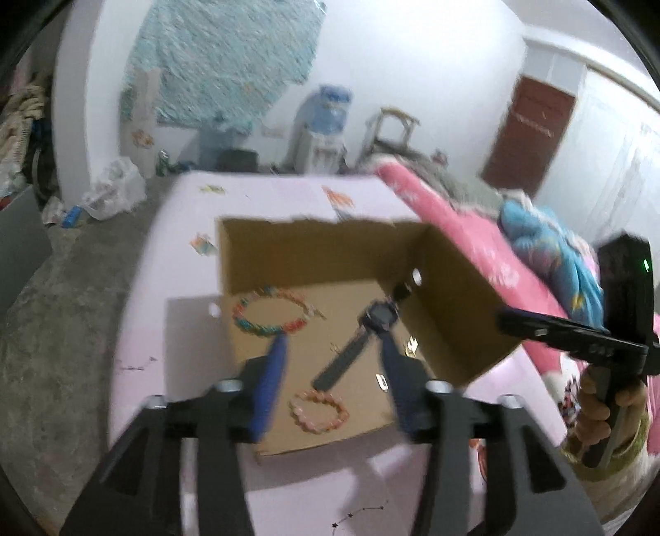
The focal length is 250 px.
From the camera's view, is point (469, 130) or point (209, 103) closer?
point (209, 103)

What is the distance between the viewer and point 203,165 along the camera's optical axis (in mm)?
1479

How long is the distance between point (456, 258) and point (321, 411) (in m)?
0.252

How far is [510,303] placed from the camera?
395 mm

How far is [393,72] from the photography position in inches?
58.20

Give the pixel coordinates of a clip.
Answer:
(382, 382)

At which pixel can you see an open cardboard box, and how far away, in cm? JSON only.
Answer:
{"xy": [454, 297], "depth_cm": 31.9}

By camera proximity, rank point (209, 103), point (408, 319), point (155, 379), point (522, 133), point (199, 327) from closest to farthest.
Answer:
point (155, 379) < point (199, 327) < point (408, 319) < point (209, 103) < point (522, 133)

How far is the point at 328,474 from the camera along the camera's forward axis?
0.179m

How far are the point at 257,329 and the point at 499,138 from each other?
3.223 metres

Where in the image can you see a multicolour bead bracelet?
(268,318)

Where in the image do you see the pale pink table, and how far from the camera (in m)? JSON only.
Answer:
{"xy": [182, 248], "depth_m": 0.331}

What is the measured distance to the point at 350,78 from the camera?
1.453m

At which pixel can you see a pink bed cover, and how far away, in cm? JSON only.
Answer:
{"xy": [474, 231], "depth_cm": 58.3}

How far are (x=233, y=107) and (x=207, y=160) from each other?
417mm

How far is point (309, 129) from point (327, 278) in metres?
1.646

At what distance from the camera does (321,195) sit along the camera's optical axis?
1.860 feet

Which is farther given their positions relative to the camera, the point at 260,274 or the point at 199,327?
the point at 260,274

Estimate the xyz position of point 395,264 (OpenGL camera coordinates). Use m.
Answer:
(0.099, 0.021, -0.378)

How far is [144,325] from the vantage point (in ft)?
0.752

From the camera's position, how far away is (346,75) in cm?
142.8

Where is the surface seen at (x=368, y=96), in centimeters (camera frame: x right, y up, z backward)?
(30.1, 142.2, -160.0)

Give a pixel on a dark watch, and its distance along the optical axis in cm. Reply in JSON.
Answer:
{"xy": [363, 338], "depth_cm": 29.6}
